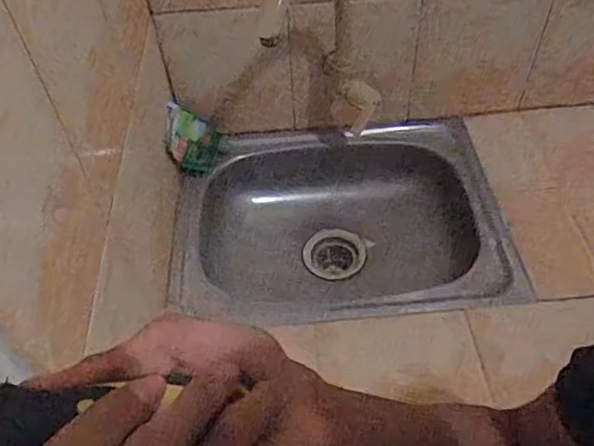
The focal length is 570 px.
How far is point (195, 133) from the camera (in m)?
0.927
